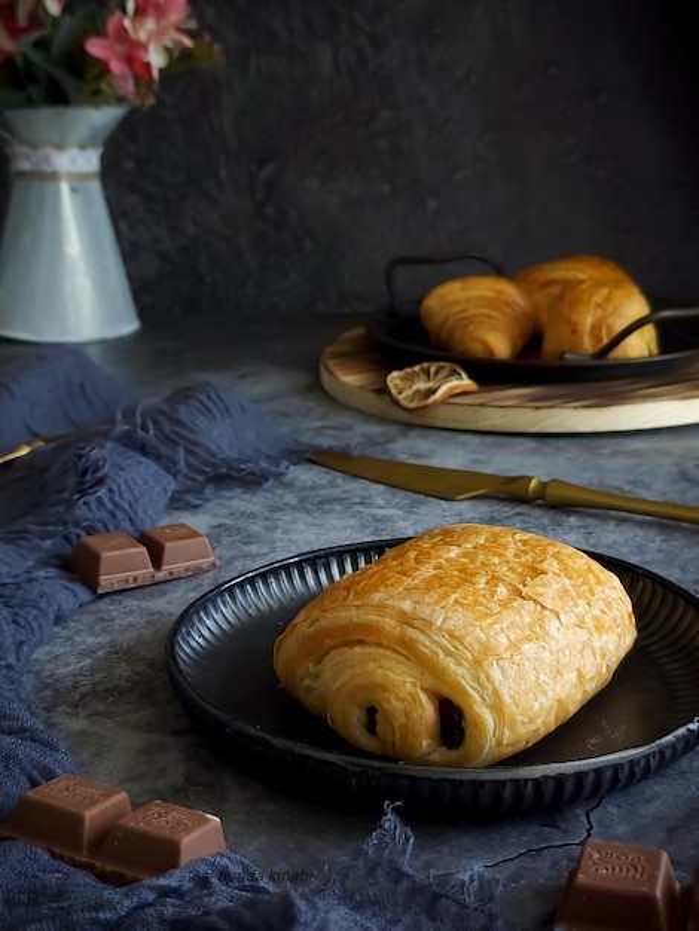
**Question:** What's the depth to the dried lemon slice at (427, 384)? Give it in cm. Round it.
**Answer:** 103

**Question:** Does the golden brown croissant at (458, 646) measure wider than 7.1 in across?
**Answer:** No.

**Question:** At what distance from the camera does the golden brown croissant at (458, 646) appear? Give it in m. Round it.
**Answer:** 0.67

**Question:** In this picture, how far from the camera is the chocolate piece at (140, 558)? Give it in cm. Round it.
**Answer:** 81

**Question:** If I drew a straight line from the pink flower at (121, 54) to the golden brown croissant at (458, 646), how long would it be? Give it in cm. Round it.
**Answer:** 54

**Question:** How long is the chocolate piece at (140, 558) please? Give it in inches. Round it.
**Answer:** 2

